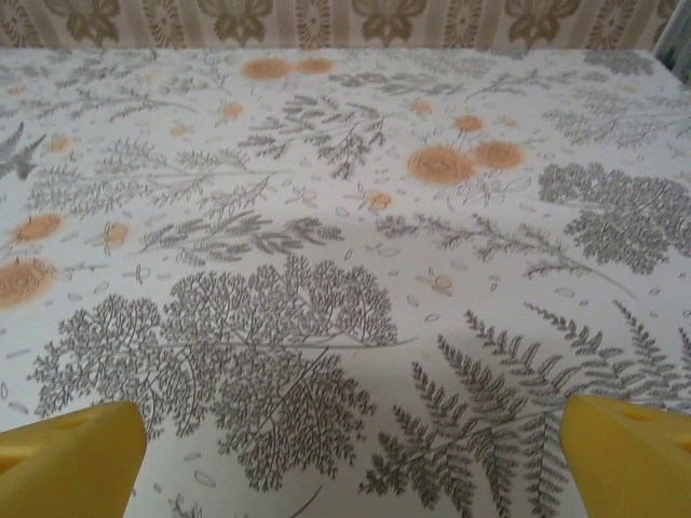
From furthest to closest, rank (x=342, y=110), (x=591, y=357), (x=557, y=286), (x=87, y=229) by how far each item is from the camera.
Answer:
(x=342, y=110), (x=87, y=229), (x=557, y=286), (x=591, y=357)

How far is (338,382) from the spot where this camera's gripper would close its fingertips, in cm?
8.1

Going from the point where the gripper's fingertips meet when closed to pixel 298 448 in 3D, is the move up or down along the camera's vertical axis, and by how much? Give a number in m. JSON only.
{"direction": "down", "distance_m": 0.035}

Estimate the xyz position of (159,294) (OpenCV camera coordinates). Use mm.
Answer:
(-91, 17, 201)

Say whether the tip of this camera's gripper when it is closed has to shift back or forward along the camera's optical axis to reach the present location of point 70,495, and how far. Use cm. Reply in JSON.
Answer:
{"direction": "back", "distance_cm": 2.2}

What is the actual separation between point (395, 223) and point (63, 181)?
0.204 m

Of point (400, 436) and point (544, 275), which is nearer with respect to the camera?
point (400, 436)

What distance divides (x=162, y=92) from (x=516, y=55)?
0.301m

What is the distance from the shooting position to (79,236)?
0.226 m

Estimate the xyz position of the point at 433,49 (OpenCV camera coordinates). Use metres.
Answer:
(0.076, -0.189, 0.377)

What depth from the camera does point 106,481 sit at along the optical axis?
8.1 cm

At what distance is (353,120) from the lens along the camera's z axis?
0.300m

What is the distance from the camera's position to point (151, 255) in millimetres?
217

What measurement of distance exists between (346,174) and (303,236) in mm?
57

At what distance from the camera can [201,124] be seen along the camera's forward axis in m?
0.296

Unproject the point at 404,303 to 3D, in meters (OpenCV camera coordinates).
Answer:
(0.026, 0.021, 0.198)

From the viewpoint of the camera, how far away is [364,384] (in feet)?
0.565

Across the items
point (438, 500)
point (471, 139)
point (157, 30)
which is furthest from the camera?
point (157, 30)

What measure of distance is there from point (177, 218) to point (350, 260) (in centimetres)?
10.1

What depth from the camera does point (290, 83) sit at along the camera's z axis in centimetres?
33.5

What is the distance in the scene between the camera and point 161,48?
0.416m

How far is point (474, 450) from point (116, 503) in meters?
0.120

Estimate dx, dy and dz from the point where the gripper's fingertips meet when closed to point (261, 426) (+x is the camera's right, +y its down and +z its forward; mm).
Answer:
(-34, 29, 68)

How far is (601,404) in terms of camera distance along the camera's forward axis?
0.273ft

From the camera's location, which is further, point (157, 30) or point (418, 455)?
point (157, 30)

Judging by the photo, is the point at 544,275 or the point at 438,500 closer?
the point at 438,500

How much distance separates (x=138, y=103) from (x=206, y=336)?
0.725ft
